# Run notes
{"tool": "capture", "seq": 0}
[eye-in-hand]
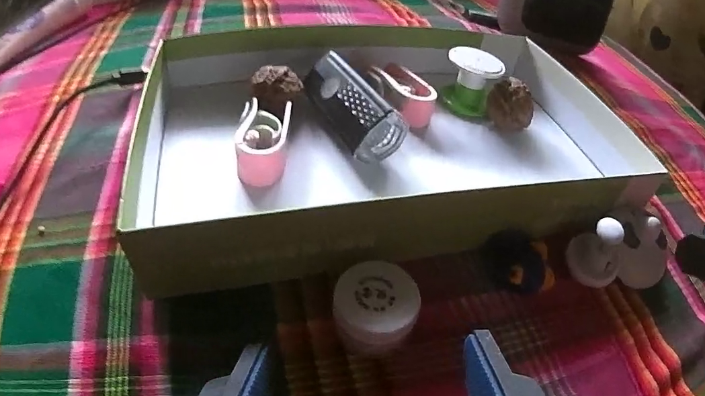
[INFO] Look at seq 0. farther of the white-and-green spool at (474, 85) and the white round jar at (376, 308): The white-and-green spool
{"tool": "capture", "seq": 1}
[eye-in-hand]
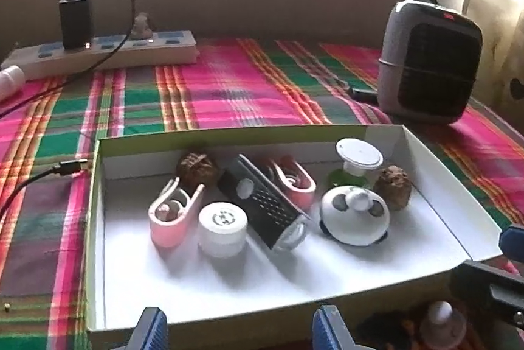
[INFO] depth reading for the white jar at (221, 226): 20.4 centimetres
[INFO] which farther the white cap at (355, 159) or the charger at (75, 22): The charger
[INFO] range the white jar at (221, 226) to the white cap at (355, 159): 10.7 centimetres
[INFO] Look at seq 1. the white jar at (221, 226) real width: 2.7 centimetres
